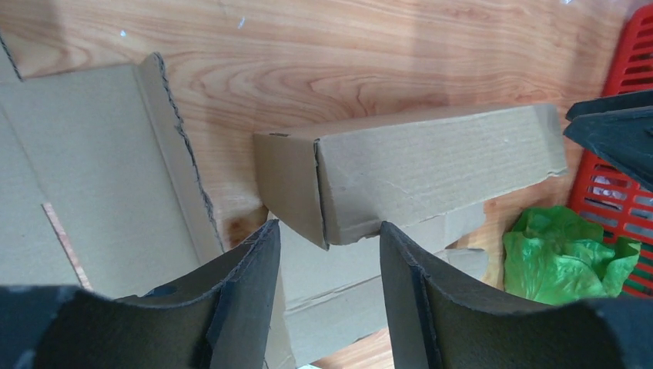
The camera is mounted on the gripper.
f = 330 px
the box at [402, 167] lateral offset from jaws ... 3.4 cm right
remaining stroke from fingertips to the box at [402, 167] ... 2.7 cm
